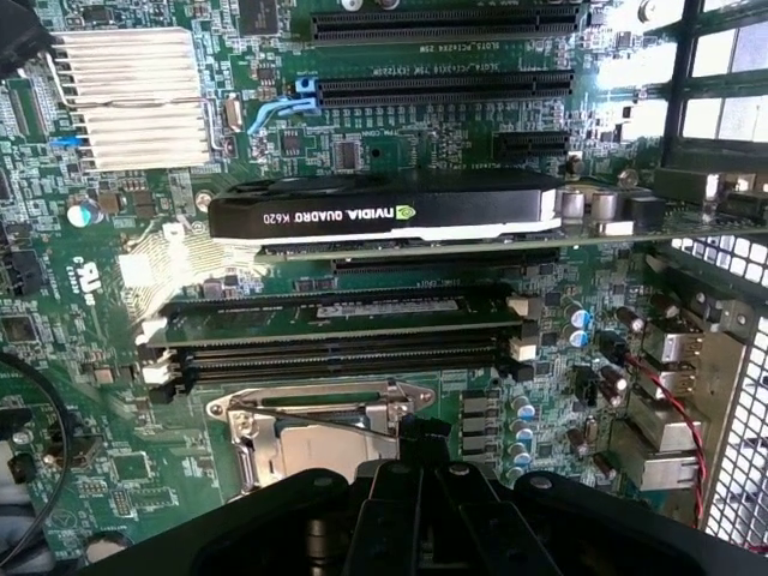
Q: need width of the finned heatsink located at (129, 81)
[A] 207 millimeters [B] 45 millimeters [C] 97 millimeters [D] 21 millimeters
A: [B] 45 millimeters
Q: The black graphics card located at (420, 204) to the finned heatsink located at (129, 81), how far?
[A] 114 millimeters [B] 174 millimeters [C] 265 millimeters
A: [A] 114 millimeters
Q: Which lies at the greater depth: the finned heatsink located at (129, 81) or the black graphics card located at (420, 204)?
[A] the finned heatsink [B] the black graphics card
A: [A] the finned heatsink
